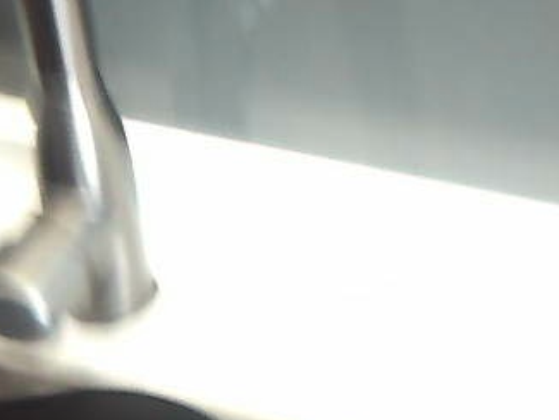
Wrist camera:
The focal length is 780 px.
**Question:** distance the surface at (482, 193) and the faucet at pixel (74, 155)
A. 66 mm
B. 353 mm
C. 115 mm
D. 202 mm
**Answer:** D

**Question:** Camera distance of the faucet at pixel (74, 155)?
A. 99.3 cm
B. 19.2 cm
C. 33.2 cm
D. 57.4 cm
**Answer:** C

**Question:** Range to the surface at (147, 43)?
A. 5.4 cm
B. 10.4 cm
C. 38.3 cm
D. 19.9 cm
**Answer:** C

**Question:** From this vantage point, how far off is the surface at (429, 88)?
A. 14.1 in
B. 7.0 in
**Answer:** A

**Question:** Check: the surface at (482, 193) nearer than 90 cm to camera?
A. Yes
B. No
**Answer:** A

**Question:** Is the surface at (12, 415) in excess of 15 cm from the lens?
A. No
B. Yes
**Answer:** A

